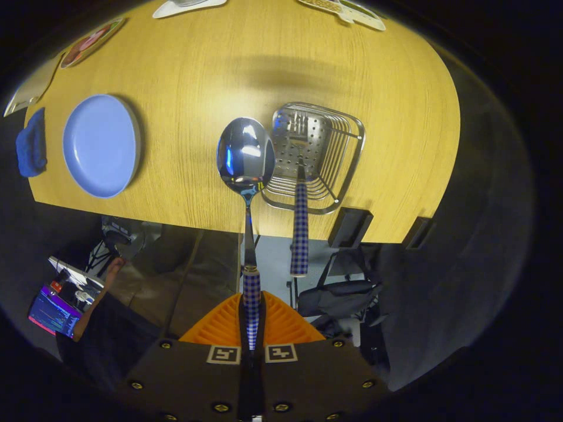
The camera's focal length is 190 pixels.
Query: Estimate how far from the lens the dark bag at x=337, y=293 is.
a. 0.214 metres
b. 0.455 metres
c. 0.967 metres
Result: c
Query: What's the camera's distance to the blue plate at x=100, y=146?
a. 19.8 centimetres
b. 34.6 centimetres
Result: a
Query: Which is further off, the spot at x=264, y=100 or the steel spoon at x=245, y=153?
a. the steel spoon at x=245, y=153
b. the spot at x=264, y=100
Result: b
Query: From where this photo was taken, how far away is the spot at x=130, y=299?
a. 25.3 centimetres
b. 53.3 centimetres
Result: a
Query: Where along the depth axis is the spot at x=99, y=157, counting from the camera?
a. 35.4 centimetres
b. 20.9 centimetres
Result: b
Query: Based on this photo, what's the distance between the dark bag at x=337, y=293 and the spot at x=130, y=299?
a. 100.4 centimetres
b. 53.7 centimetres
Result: a
